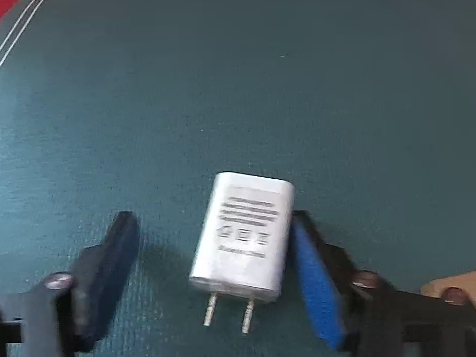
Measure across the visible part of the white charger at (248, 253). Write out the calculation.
Real size ≈ 3.0 cm
Endpoints: (197, 243), (286, 261)
Size in pixels = √((286 - 197)² + (261 - 243)²) = 91 px
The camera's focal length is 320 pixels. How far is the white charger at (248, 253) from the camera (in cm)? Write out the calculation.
Distance = focal length × real size / size in pixels = 320 × 3.0 / 91 = 10.5 cm
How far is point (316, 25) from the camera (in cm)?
21.5
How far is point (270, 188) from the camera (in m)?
0.112
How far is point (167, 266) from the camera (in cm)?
11.9
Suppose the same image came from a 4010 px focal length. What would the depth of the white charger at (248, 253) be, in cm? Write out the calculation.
Distance = focal length × real size / size in pixels = 4010 × 3.0 / 91 = 132.2 cm
